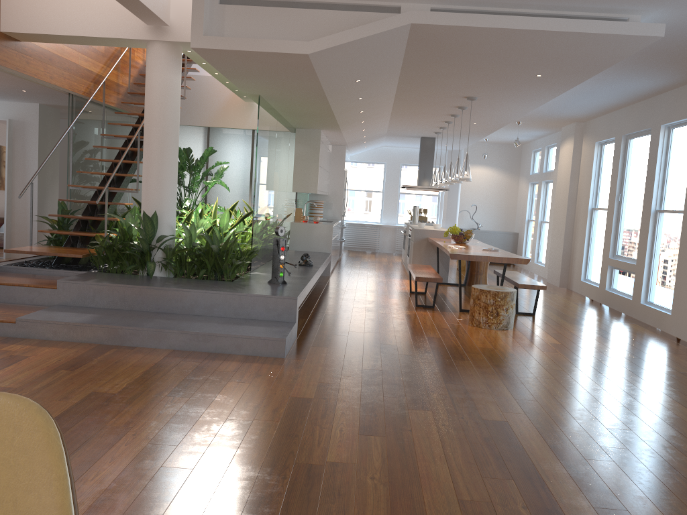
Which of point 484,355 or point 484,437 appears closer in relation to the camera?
point 484,437

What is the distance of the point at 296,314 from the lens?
201 inches

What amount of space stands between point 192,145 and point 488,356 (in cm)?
681

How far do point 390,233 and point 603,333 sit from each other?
331 inches

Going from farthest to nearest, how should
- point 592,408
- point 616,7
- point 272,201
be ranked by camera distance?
point 272,201 > point 616,7 > point 592,408

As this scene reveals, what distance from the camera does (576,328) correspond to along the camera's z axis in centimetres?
645

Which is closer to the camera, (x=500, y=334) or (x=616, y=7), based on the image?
(x=616, y=7)

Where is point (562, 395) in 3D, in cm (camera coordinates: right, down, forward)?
(148, 94, 402)

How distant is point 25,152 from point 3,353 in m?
5.83

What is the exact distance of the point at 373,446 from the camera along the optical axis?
298 centimetres

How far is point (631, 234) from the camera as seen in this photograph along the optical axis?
775cm

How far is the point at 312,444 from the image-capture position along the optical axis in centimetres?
296

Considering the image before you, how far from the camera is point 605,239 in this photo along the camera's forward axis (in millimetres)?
8405

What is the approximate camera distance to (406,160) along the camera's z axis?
14.2 m

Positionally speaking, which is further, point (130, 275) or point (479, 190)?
point (479, 190)

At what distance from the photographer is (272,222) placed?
7.70 meters

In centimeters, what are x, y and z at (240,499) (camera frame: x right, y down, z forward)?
(-41, 97, 239)

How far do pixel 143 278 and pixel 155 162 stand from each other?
1.11 metres

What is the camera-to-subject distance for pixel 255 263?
6.74 metres

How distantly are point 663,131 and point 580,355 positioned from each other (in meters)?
3.38

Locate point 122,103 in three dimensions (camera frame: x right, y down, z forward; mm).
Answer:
(-3020, -2103, 8128)

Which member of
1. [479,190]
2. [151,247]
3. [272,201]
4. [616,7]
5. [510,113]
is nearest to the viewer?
[616,7]

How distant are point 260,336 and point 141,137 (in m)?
4.18
